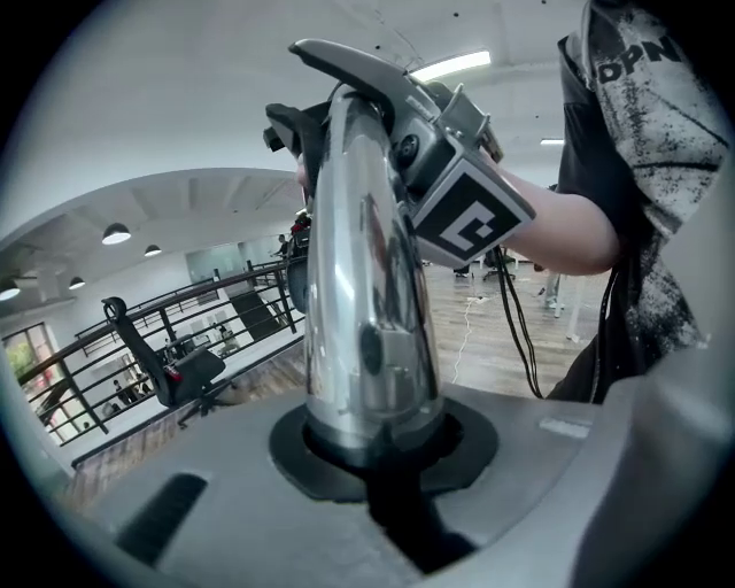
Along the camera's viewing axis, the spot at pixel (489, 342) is 140 cm out.
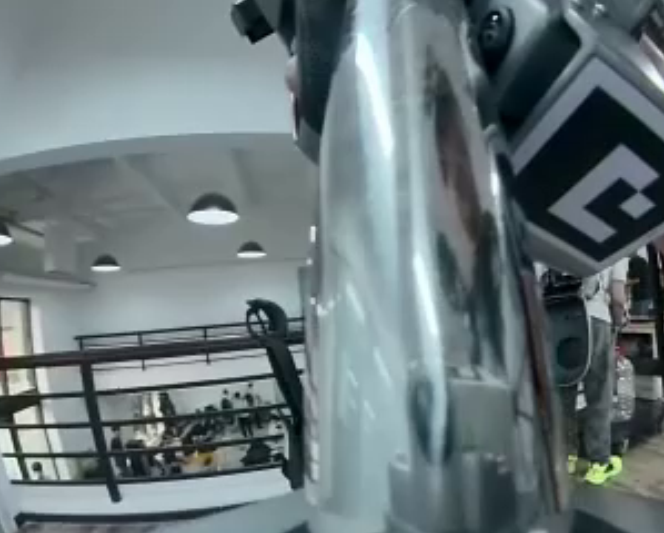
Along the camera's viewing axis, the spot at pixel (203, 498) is 169 cm out.
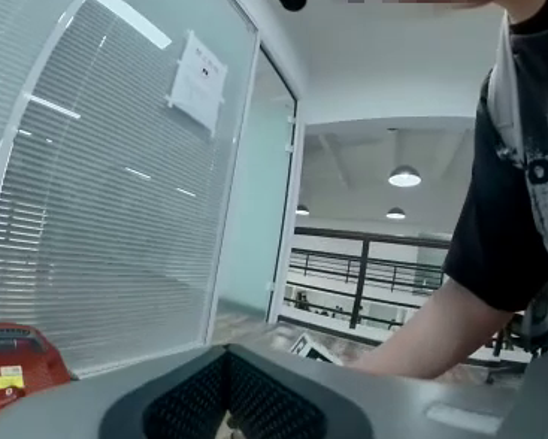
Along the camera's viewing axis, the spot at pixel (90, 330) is 59 cm out.
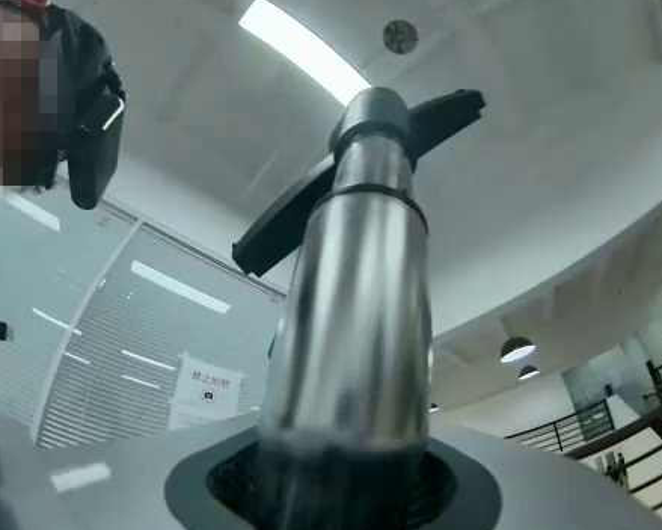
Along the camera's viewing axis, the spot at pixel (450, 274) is 192 cm out.
